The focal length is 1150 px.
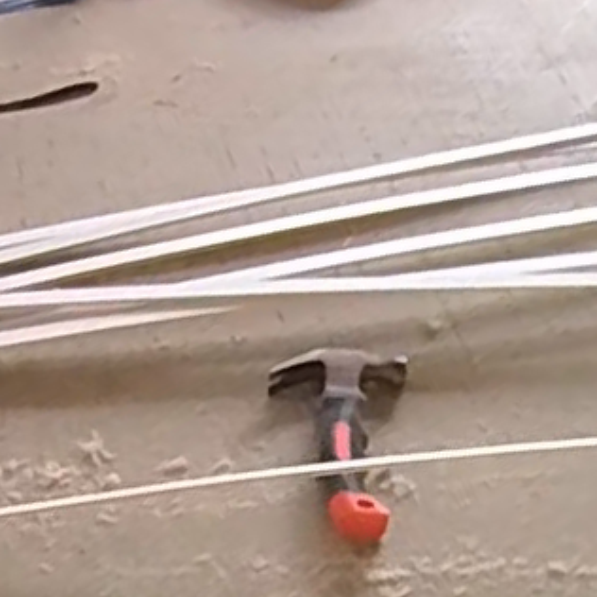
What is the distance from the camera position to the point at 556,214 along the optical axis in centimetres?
106.4

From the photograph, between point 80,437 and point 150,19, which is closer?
point 80,437

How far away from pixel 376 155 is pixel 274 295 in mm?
241

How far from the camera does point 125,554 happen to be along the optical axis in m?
0.769

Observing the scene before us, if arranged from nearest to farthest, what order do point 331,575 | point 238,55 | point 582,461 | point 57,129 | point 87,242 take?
1. point 331,575
2. point 582,461
3. point 87,242
4. point 57,129
5. point 238,55

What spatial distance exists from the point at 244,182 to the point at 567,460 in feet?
1.323

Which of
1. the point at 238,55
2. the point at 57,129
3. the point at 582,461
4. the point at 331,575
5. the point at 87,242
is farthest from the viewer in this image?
the point at 238,55

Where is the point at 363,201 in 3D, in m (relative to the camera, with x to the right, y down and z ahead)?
(0.059, -0.088, 1.043)

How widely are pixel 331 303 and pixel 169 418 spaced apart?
0.175 m

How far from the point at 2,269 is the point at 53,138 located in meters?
0.209

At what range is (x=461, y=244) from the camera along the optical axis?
1.016 metres

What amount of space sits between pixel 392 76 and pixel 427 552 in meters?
0.606

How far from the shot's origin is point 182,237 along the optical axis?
98.4 cm

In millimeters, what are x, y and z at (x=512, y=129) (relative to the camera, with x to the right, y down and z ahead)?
(221, -174, 1182)

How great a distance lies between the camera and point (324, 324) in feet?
3.113

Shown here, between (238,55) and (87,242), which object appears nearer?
(87,242)

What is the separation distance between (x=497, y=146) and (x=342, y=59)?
22.3cm

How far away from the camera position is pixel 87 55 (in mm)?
1209

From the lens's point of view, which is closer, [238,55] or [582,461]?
[582,461]

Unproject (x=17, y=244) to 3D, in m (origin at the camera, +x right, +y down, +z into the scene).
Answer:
(-0.234, -0.045, 0.958)

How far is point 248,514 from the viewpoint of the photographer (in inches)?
31.62

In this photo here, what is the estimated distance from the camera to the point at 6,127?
1.093m

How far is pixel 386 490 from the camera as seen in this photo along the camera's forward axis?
0.833 metres
